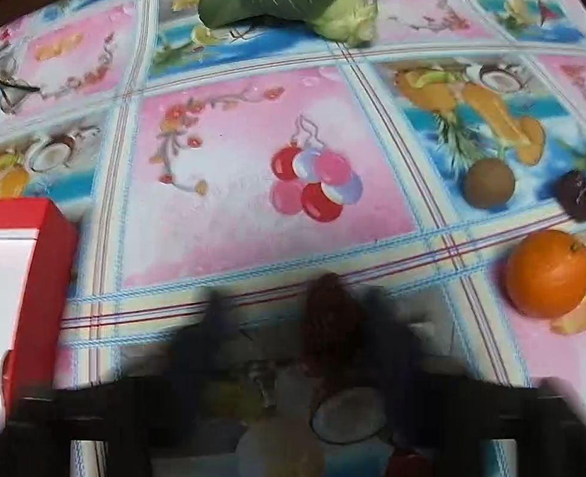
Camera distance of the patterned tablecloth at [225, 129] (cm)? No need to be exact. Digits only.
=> 17
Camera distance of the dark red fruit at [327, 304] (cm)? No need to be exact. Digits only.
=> 11
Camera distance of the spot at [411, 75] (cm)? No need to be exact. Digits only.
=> 19
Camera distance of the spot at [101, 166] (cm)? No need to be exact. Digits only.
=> 17
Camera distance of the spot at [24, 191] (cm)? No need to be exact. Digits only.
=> 16
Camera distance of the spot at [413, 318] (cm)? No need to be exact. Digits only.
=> 12
